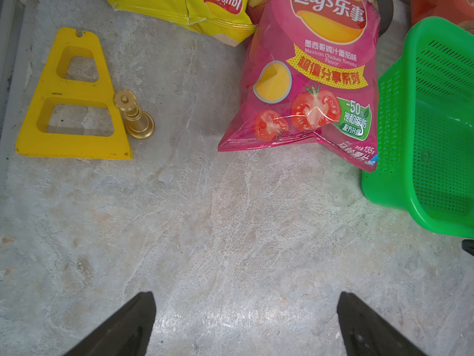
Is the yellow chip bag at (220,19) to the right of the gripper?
nope
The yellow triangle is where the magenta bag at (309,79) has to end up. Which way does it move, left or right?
left
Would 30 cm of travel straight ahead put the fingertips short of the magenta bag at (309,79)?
nope
